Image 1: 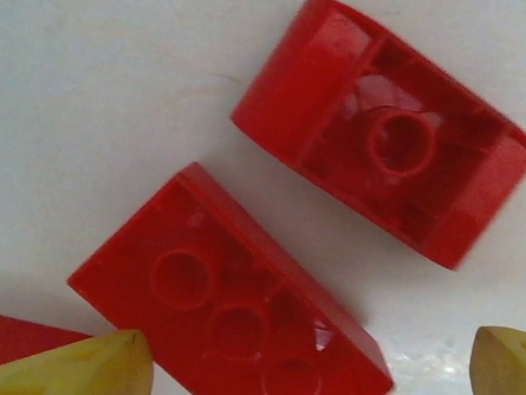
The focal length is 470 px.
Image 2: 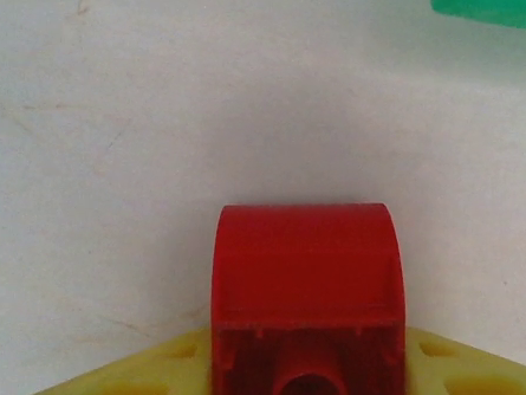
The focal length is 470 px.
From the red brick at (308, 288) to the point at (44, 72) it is 67 mm.
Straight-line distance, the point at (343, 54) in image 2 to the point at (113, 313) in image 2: 72 mm.
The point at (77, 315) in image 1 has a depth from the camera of 121 mm.
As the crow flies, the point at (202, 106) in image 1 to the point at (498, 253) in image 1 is 82 mm.
